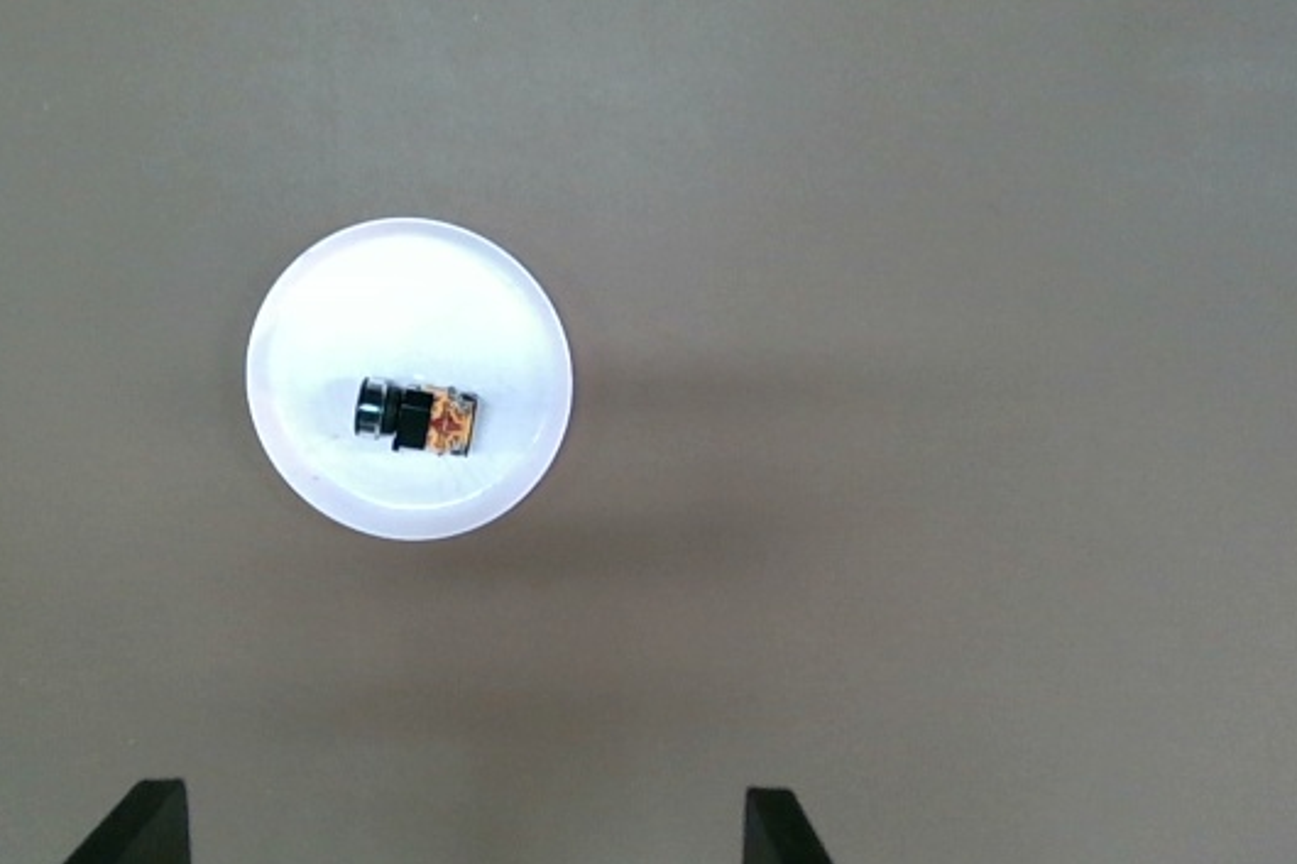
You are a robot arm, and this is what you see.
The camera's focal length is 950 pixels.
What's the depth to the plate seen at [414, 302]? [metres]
The camera is 0.545 metres from the plate seen at [414, 302].
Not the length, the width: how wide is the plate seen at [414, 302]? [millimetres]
My estimate is 185 millimetres.
